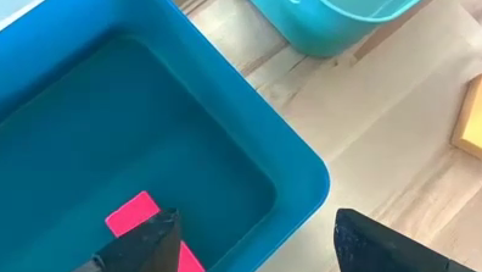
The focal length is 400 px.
How far does the hand have to reach forward to get level with the red block at pixel (130, 214)? (Unit: inches)
roughly 4.4 inches
How far do I shift left or right to line up with the red block at pixel (130, 214)? (Unit: inches)
left 2.7 inches
